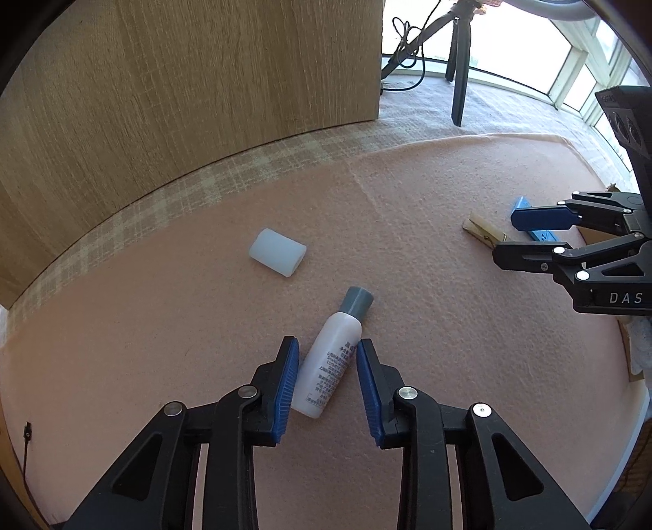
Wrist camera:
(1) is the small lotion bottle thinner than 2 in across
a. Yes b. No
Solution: a. Yes
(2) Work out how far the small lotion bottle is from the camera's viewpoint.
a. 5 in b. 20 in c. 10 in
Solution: a. 5 in
